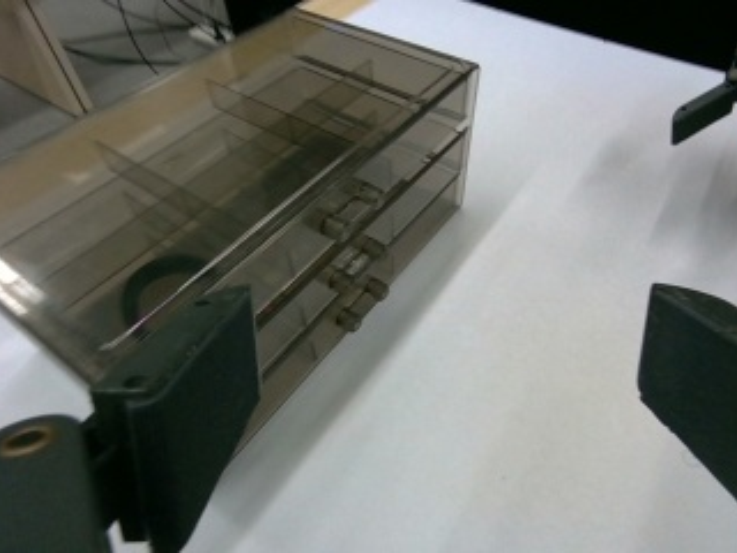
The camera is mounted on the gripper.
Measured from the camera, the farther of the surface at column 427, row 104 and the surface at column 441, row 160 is the surface at column 441, row 160.
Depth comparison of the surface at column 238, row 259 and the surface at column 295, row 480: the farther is the surface at column 295, row 480.
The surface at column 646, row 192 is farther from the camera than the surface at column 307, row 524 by 0.13 metres.
